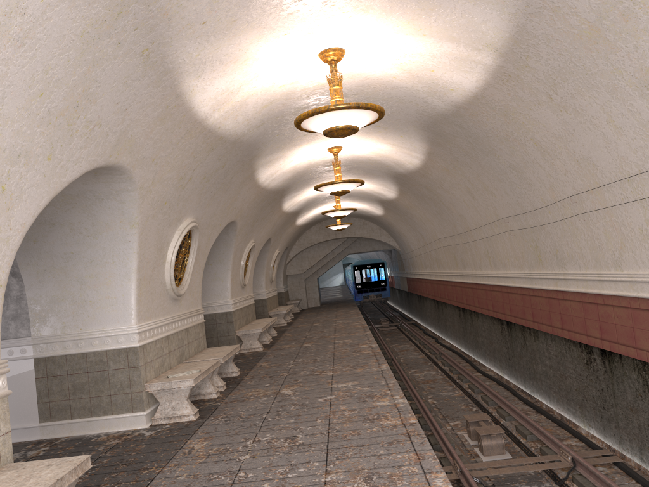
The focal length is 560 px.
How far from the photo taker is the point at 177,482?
468 centimetres

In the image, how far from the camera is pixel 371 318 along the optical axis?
99.7ft

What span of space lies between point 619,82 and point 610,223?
1.95 metres

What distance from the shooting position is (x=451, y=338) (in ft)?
56.2

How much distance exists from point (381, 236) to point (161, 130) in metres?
20.0

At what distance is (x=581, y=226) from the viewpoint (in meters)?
6.84

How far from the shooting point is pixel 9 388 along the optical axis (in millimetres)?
6807

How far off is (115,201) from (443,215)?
900 centimetres

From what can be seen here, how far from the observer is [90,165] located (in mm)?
4924

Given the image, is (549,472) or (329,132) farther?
(549,472)

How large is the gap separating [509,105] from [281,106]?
2949 millimetres

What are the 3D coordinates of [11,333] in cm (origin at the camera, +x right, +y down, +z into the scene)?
(-382, 110, 685)

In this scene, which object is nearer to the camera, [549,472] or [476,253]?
[549,472]

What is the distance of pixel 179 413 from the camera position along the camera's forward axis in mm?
6846

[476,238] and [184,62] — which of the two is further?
[476,238]

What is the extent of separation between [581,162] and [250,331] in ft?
28.1

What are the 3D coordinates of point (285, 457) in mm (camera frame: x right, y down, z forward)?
(-348, 1911, 5020)

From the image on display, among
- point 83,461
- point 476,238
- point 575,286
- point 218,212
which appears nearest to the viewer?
point 83,461

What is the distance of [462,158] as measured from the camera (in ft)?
30.3

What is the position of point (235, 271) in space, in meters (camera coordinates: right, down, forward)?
(-2.11, 0.65, 13.30)

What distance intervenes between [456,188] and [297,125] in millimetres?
5595

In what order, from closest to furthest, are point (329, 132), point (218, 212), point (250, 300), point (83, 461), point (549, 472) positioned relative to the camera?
point (83, 461), point (329, 132), point (549, 472), point (218, 212), point (250, 300)

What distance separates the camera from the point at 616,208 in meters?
5.88
